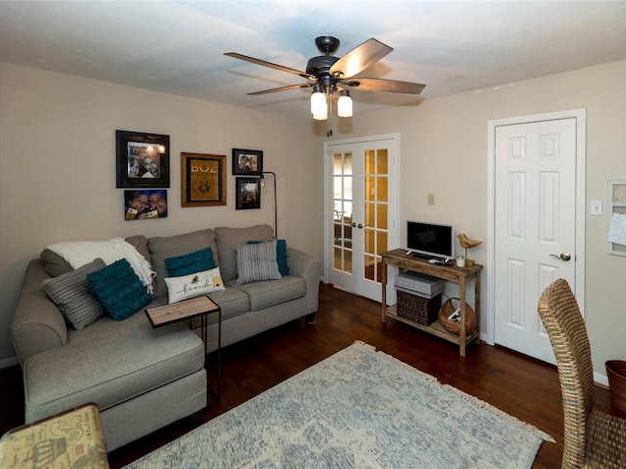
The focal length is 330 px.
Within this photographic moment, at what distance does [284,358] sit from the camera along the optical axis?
287 centimetres

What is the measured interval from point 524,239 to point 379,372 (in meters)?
1.72

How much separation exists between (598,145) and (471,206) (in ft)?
3.41

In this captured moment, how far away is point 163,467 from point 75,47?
106 inches

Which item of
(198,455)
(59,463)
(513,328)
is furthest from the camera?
(513,328)

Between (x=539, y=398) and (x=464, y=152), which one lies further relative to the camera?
(x=464, y=152)

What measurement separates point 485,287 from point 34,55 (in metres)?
4.18

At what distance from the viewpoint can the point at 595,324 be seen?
2541 mm

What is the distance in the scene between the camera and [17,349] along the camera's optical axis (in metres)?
1.88

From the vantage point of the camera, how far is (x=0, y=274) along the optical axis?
2.61 meters

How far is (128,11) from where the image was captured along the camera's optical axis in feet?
5.70

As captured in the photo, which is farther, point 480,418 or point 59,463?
point 480,418

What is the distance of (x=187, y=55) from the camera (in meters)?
2.33

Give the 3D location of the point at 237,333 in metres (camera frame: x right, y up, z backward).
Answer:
(-0.67, -0.88, -2.91)

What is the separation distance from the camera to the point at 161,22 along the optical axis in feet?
6.07

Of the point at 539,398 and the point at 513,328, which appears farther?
the point at 513,328

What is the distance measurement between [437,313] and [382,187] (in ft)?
5.31

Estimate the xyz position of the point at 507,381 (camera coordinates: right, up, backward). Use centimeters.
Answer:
(152, -115, -256)

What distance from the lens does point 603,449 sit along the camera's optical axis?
4.13ft

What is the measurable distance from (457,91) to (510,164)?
0.88 metres

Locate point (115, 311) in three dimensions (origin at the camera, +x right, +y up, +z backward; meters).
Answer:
(-1.43, -0.56, -2.37)

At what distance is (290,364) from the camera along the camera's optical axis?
9.11 feet

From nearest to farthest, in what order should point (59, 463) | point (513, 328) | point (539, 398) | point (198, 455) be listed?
1. point (59, 463)
2. point (198, 455)
3. point (539, 398)
4. point (513, 328)
